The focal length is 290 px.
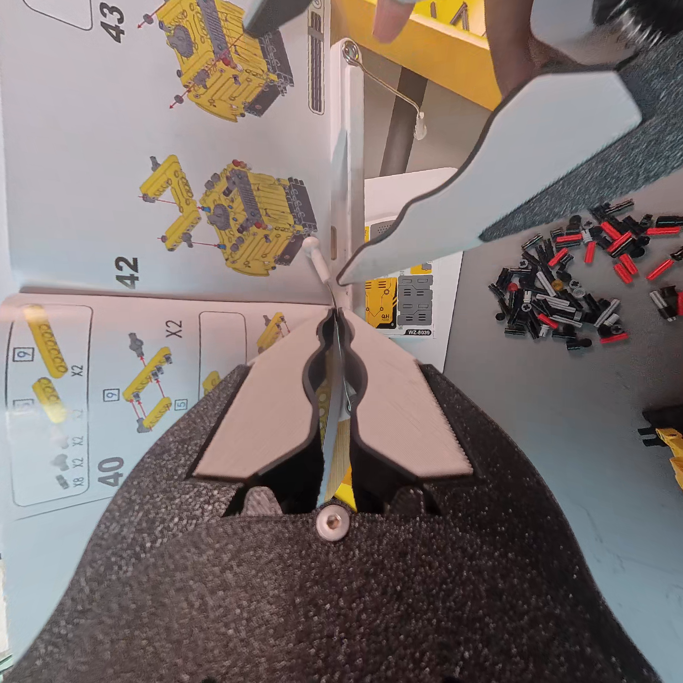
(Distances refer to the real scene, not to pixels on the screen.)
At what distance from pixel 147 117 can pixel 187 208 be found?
0.036 m

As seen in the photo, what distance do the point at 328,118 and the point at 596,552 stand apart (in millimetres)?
378

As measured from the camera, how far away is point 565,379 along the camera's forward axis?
24.3cm

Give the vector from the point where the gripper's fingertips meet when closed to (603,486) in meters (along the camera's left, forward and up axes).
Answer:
(-0.213, 0.080, -0.132)

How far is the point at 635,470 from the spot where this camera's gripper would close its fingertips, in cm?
26.4

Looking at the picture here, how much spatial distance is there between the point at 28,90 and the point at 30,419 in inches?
4.55

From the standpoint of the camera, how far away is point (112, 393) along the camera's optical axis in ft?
0.349

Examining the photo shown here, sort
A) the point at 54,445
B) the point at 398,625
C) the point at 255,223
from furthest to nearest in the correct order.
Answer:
the point at 255,223
the point at 54,445
the point at 398,625

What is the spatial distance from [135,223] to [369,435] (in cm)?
12.6

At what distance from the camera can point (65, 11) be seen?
0.104 m

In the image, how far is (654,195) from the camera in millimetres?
208

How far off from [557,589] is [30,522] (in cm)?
15.9

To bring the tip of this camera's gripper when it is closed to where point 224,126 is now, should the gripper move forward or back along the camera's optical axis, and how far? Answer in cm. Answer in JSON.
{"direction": "back", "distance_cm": 2.0}

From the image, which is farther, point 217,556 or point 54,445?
point 54,445

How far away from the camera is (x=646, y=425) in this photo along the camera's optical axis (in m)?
0.217

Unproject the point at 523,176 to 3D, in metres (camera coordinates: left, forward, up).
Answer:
(-0.050, 0.079, 0.046)

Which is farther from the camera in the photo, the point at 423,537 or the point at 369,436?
the point at 369,436

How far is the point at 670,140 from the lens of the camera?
0.064 meters

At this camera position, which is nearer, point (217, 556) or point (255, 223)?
point (217, 556)

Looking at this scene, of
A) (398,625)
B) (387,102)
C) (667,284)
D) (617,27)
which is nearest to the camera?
(398,625)

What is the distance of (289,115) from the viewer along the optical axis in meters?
0.148

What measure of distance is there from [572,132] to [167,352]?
0.145 meters

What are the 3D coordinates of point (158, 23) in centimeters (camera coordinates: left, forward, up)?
(7.5, 11.7, 13.0)

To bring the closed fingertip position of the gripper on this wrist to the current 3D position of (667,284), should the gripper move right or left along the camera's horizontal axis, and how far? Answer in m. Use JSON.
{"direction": "right", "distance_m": 0.235}

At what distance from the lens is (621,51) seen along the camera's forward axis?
0.069 m

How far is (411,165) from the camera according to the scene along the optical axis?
302 millimetres

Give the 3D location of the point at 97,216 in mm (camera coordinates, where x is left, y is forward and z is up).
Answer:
(96, 113, 49)
